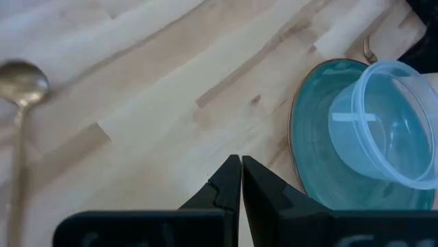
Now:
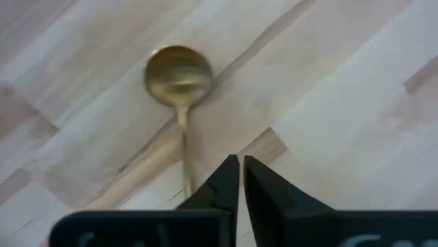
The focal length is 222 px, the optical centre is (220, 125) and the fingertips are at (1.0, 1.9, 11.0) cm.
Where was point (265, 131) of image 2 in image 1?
[92, 125]
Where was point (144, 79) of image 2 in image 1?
out of view
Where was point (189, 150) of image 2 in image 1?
[25, 136]
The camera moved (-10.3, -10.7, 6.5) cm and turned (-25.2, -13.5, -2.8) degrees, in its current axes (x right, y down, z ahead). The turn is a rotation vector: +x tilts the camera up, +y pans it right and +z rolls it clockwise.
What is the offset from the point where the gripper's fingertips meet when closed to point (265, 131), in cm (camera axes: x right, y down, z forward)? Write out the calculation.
Match in image 1: (92, 125)
Lens distortion: small
With the camera's turn undone = (92, 125) rotated by (25.2, 13.5, 2.8) degrees = (148, 20)
Shift in x = 148 − 265 = -117 px
Pixels from centre = 148 − 220 = -72 px
Depth = (focal length × move right − pixels from centre × move ahead) / shift = (222 × (-10.3) − (-72) × 6.5) / (-117) = (-2286.6 − (-468)) / (-117) = -1818.6 / (-117) = 15.5 cm
Right of the camera = (x − centre x) × depth / focal length = (265 − 220) × 15.5 / 222 = 3.1 cm
Down from the camera = (y − centre y) × depth / focal length = (131 − 125) × 15.5 / 222 = 0.4 cm
Offset = (right, down, depth) − fingertips = (3.1, 0.4, 15.5) − (1.0, 1.9, 11.0) = (2.1, -1.5, 4.5) cm
If I closed now, would that point be between the fingertips? no
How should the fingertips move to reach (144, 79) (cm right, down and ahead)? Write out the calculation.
Match in image 1: out of view, so can't triangulate
Estimated depth ≈ 12.6 cm
Right of the camera = (x − centre x) × depth / focal length = (144 − 220) × 12.6 / 222 = -4.3 cm
Down from the camera = (y − centre y) × depth / focal length = (79 − 125) × 12.6 / 222 = -2.6 cm
Offset = (right, down, depth) − fingertips = (-4.3, -2.6, 12.6) − (1.0, 1.9, 11.0) = (-5.3, -4.5, 1.6) cm
If I closed now, would that point be between the fingertips? no
